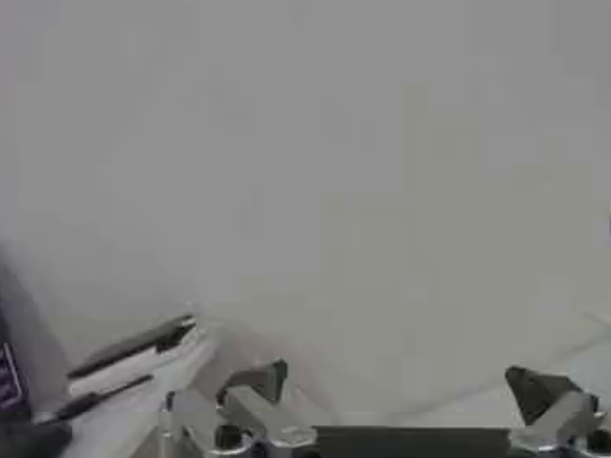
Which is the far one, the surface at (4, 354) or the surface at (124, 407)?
surface at (4, 354)
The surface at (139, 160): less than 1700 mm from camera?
Yes
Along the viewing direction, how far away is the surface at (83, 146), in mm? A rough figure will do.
742
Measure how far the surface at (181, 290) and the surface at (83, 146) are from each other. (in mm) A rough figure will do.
217
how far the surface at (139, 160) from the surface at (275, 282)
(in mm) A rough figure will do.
226
